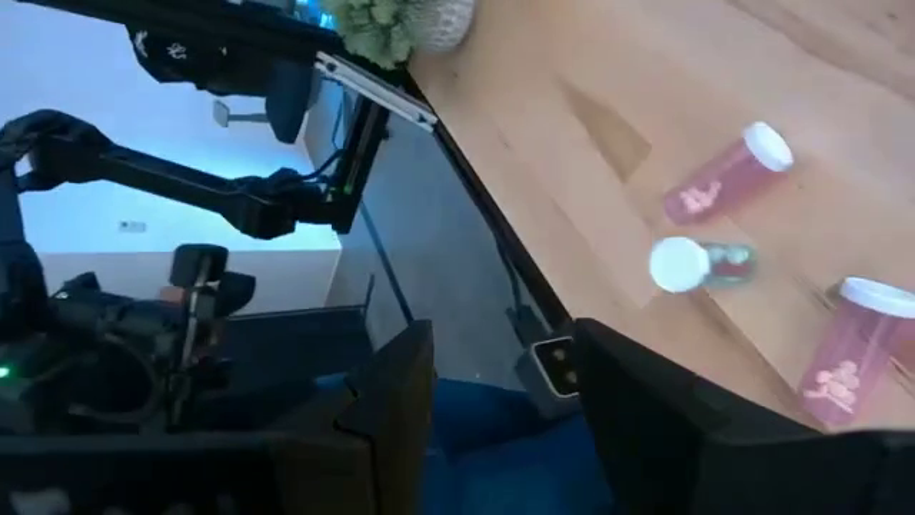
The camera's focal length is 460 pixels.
[request] In the camera's picture, would you move the gripper up or down to point at the pink bottle at column 751, row 163?
[reply] Up.
[request] Do I correct left or right to get aligned with the white cap at column 678, row 262?
[reply] Right.
[request] How far is the white cap at column 678, row 262 from me, looking through this camera? Round it. Say it as you would aloud.
[reply] Twenty-two centimetres.
[request] Estimate depth: the pink bottle at column 751, row 163. Round it. Say it as you would aloud.
[reply] Twenty-four centimetres.
